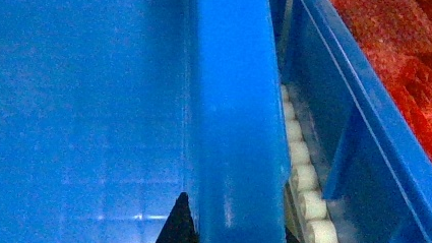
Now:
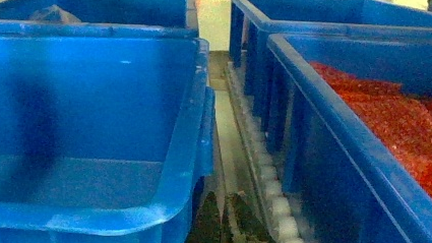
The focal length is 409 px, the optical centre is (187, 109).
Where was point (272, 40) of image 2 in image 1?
out of view
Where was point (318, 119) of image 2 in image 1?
[315, 26]
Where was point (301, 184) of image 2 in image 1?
[297, 76]
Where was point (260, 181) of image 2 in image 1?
hidden
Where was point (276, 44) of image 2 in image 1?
out of view
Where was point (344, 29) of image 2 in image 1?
out of view
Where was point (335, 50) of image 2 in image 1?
out of view
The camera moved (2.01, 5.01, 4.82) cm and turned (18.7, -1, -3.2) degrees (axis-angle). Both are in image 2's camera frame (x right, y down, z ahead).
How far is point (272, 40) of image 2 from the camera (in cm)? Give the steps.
In image 1: out of view, so can't triangulate
Estimated depth ≈ 51.6 cm
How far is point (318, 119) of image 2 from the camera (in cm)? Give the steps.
In image 1: (315, 26)
Lens distortion: small
With the camera's turn undone = (315, 26) rotated by (-18.7, 1, 3.2) degrees = (322, 168)
Parallax in y = 168 - 119 = 49 px
Pixels from centre = 168 - 109 = 59 px
Depth = (focal length * move down - pixels from centre * move ahead) / parallax = (409 * 5.01 - 59 * 4.82) / 49 = (2049.09 - 284.38) / 49 = 1764.71 / 49 = 36.0 cm
